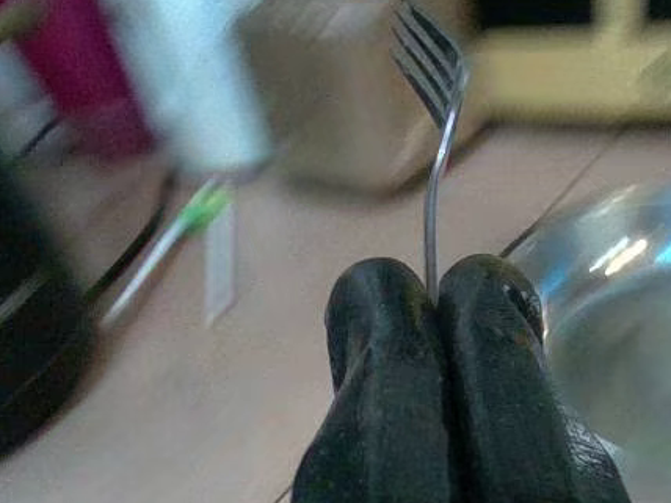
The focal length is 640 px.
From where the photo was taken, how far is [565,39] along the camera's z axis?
336 millimetres

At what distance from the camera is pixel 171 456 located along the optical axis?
0.234m

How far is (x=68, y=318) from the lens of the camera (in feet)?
0.905

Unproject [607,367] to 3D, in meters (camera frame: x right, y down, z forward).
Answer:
(0.092, 0.039, 0.204)

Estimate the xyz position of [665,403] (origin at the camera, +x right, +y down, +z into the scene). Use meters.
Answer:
(0.103, 0.048, 0.186)

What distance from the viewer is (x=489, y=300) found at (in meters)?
0.085

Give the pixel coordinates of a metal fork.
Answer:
(435,75)

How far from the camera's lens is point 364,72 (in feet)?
1.035

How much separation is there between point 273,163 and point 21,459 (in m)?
0.210

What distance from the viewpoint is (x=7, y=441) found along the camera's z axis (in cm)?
25.5

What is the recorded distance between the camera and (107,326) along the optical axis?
31.7 centimetres

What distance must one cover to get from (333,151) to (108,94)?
0.741 ft

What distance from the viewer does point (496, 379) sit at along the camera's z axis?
0.066m

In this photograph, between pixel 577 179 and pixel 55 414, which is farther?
pixel 577 179

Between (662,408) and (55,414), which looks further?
(55,414)

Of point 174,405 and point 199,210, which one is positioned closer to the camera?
point 174,405

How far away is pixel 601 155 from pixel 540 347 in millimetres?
299

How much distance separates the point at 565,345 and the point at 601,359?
13 millimetres
